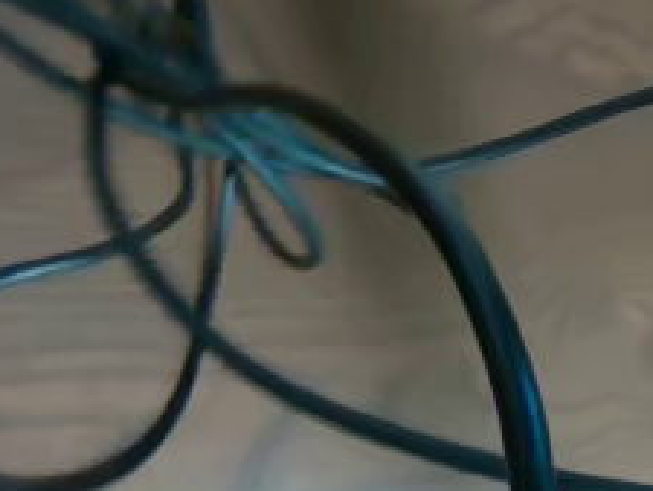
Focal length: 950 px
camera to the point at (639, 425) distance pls Estimated at 0.740 m.
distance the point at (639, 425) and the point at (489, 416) approx 0.269 m
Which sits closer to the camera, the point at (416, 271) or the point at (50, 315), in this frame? It looks like the point at (50, 315) is nearer.
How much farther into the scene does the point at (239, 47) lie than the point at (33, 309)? Approximately 0.070 m.
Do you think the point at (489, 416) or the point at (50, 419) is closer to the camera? The point at (50, 419), I think.
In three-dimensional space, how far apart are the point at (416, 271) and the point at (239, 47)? It comes to 0.150 m.
